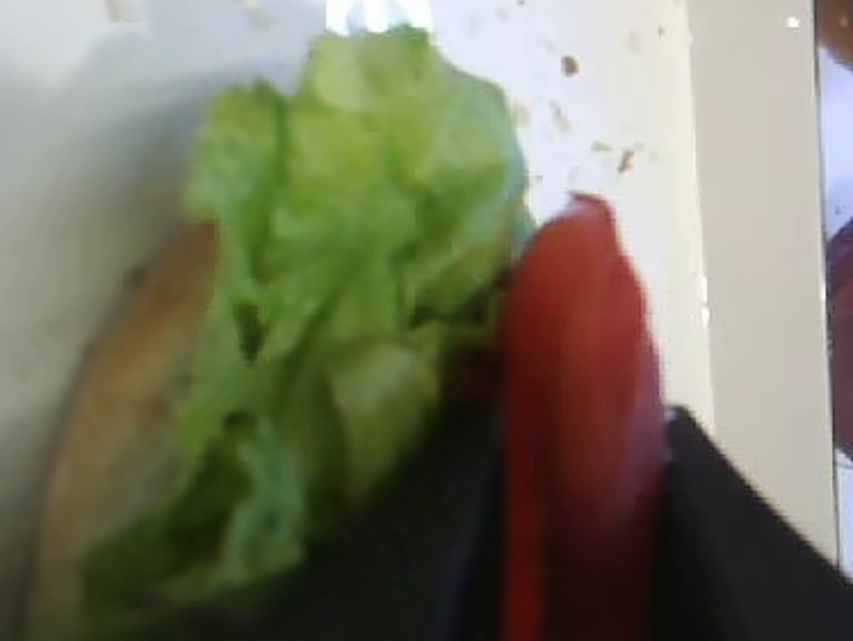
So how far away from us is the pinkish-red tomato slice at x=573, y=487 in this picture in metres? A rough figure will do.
0.10
